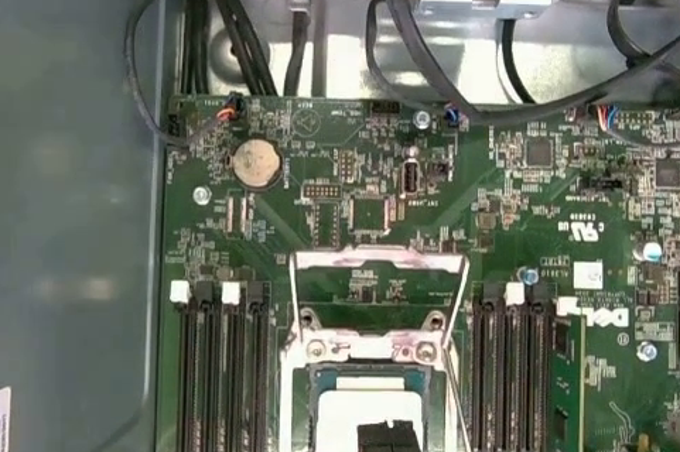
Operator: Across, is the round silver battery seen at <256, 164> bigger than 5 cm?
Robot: nope
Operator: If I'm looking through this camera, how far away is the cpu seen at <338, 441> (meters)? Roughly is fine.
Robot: 0.23 m
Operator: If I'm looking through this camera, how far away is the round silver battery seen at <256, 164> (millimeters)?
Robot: 237 mm
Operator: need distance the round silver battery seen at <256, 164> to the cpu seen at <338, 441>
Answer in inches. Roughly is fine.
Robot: 5 in
